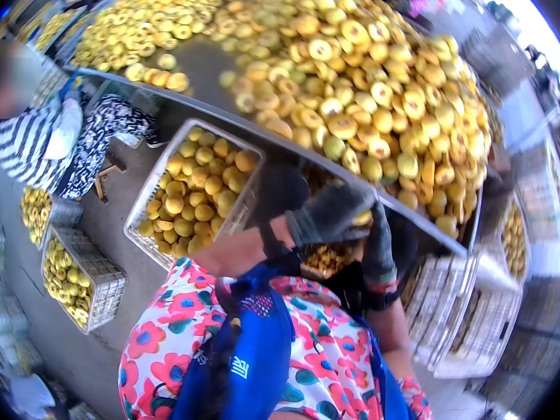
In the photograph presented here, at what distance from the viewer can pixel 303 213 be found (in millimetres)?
355

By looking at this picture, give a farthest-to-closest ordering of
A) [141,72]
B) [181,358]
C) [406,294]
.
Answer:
[406,294] > [141,72] > [181,358]

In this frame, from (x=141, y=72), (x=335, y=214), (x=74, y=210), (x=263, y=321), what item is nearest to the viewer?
(x=263, y=321)

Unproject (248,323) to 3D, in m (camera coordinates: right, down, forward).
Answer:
(-0.037, 0.139, 0.235)

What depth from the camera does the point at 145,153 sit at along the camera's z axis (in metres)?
0.984

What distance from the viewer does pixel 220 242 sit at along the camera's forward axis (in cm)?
34.6

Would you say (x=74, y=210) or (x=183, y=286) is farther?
(x=74, y=210)

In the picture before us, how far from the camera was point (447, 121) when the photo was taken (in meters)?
0.442

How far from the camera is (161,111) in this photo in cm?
100.7

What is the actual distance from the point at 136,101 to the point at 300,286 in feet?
3.887

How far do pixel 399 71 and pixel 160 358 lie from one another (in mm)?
766

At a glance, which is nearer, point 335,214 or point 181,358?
point 181,358

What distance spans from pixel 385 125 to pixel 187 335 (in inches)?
25.59

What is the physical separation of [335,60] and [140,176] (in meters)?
1.086

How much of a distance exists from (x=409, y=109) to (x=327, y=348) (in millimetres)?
600

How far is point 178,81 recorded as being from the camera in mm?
539

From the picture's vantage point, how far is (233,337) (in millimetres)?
176

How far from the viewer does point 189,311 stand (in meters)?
0.223

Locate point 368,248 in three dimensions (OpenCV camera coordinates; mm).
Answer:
(159, 69, 361)

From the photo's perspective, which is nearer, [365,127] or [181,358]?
[181,358]

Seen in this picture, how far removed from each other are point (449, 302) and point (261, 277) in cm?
53.2

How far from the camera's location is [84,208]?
92.9 cm

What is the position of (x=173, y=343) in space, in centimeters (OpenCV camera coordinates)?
(-10.3, 13.2, 16.3)
